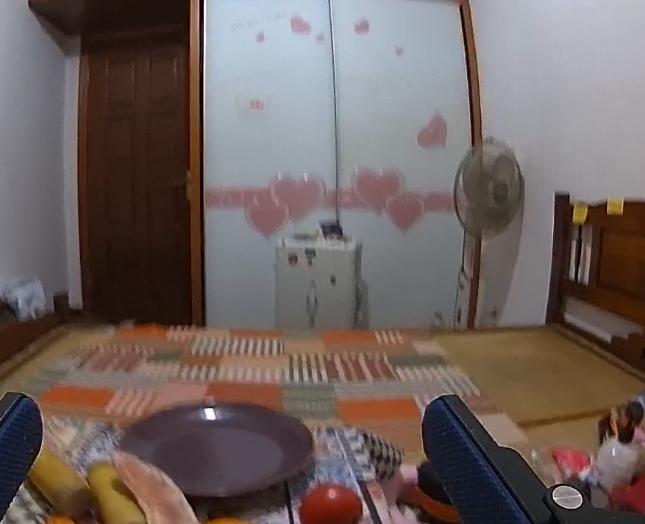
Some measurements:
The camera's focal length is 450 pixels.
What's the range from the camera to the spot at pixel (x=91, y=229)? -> 281 centimeters, roughly.
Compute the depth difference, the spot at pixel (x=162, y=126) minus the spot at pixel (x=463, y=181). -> By about 93 centimeters.
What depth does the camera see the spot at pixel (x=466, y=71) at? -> About 234 centimeters from the camera.
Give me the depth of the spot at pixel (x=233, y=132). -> 227 centimeters or so.
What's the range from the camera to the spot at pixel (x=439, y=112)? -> Somewhere near 235 centimeters.
